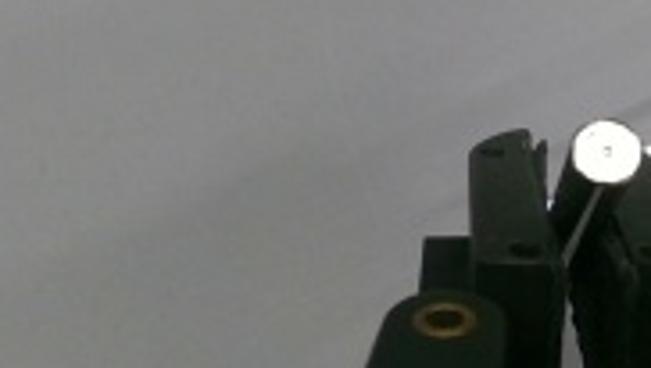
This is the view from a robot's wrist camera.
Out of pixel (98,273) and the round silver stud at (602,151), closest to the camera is the round silver stud at (602,151).
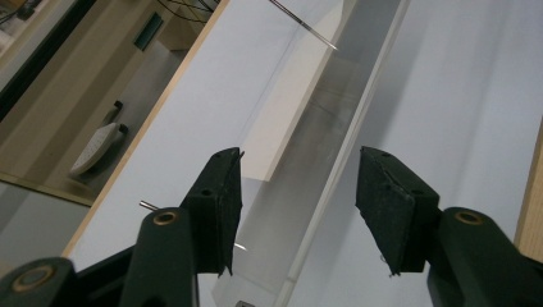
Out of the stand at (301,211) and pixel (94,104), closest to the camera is the stand at (301,211).
